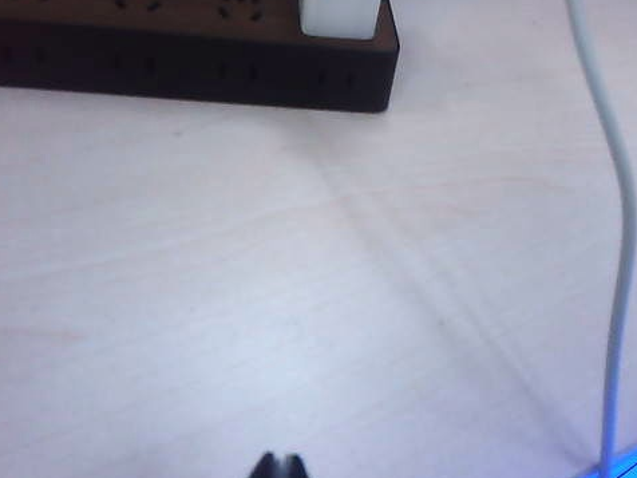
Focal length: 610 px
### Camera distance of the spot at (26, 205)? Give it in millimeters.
220 mm

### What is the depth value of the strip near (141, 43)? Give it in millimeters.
245 mm

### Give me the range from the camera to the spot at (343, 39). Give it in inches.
9.9 in

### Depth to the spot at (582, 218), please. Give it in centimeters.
24.1 cm

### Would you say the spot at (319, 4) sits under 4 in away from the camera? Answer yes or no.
No

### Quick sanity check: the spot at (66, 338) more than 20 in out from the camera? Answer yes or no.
No

